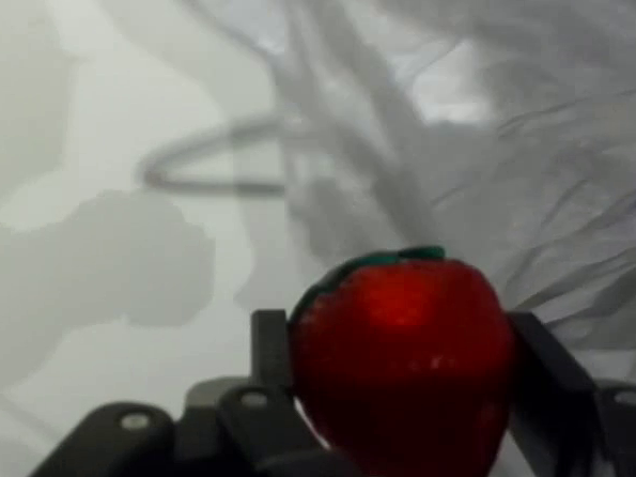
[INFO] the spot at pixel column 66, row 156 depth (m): 0.317
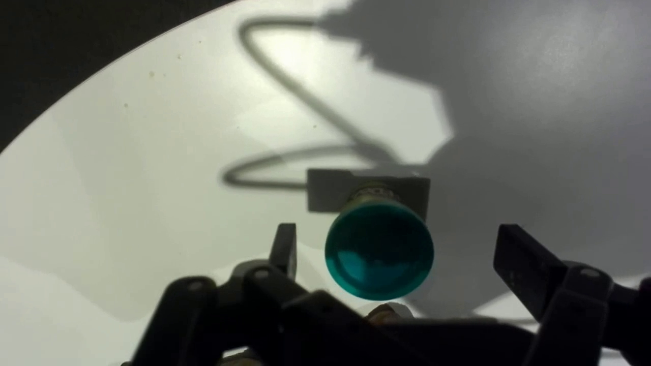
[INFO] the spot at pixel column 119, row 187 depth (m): 0.237
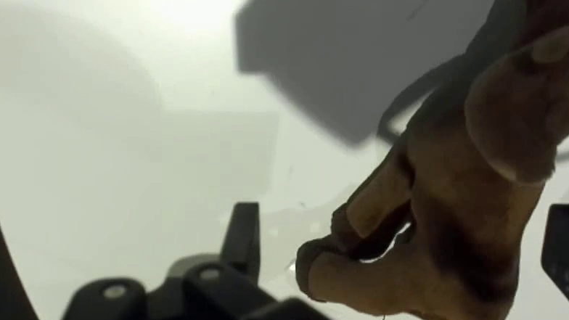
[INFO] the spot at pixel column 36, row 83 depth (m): 0.265
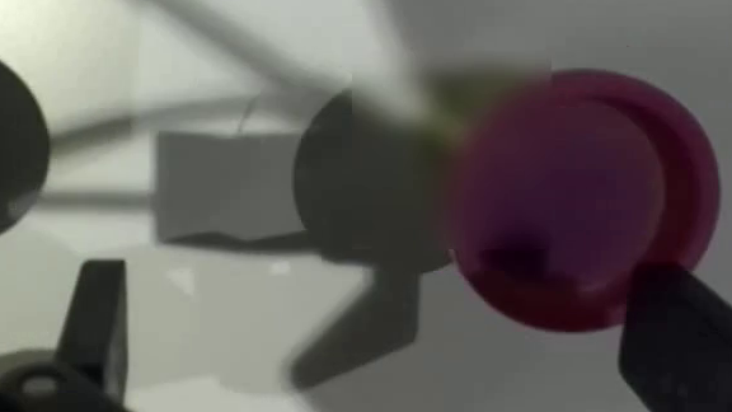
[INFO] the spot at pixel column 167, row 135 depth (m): 0.224
